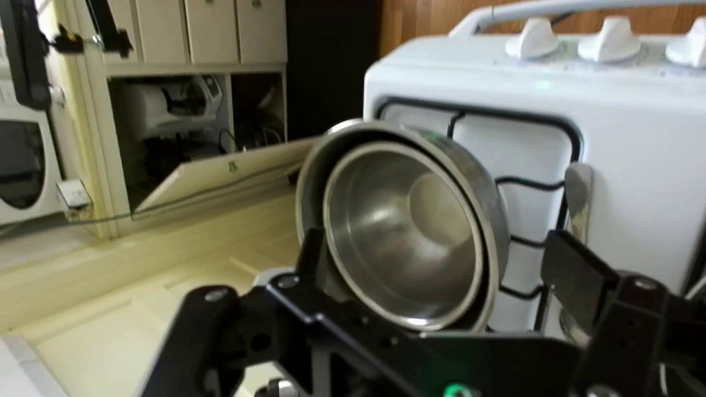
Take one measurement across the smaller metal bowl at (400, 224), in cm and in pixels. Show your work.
Physical span ≈ 18.0 cm
Edges: (342, 156), (463, 314)
Span in the image = √((463 − 342)² + (314 − 156)²) = 199 px
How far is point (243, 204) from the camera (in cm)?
182.3
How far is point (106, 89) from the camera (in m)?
1.30
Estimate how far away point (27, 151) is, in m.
1.39
